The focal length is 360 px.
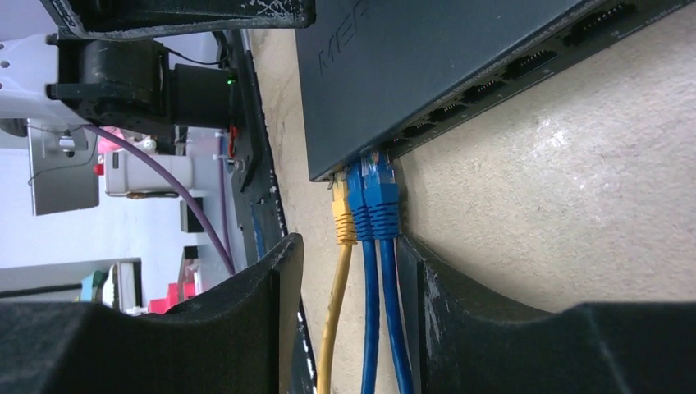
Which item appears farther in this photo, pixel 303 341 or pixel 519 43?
pixel 303 341

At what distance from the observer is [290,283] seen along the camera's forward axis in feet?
0.37

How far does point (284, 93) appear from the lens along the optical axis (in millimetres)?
285

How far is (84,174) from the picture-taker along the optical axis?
1123mm

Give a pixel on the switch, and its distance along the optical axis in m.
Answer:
(410, 57), 0.109 m

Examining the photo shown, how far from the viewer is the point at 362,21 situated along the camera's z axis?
0.436ft

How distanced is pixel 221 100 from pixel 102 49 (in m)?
0.10

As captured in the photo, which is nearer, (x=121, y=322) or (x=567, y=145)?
(x=121, y=322)

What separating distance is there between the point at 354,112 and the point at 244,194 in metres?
0.27

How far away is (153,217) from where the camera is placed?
97.70 inches

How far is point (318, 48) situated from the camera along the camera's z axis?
0.17 metres

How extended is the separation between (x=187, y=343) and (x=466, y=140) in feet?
0.35

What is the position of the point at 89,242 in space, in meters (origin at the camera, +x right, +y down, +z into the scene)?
(-1.737, 0.267, 2.312)

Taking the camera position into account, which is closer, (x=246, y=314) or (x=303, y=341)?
(x=246, y=314)

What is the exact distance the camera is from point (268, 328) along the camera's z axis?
0.09 m

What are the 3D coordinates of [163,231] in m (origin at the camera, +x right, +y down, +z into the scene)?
(-1.349, 0.206, 2.503)

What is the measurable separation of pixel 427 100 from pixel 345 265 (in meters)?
0.09

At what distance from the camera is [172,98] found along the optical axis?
343 millimetres
